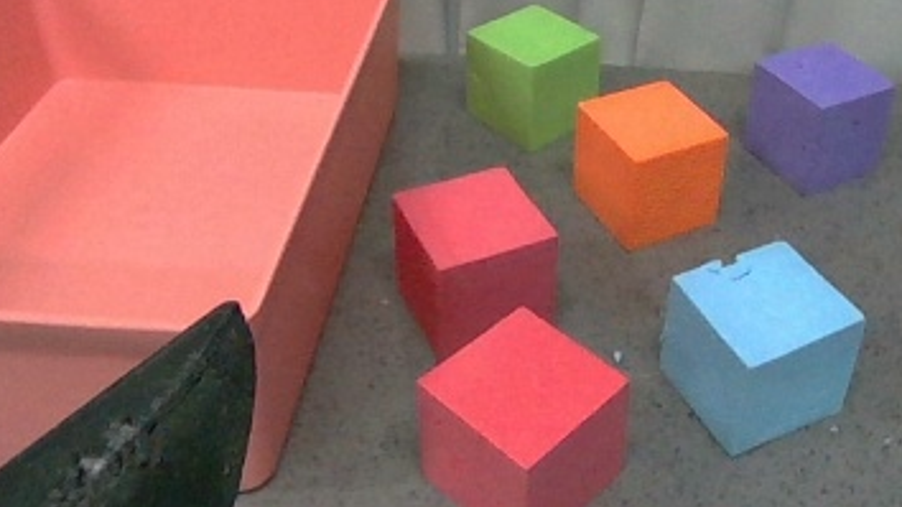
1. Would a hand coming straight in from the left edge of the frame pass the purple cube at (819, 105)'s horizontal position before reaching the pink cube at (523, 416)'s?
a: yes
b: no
b
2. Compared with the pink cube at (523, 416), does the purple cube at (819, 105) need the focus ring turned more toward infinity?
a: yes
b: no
a
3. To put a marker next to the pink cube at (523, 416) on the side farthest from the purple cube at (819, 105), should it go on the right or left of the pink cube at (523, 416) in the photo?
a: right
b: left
b
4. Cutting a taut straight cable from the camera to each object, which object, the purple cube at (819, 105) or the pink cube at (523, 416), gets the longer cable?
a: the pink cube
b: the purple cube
b
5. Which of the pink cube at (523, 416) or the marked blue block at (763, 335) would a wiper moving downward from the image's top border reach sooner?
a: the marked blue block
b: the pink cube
a
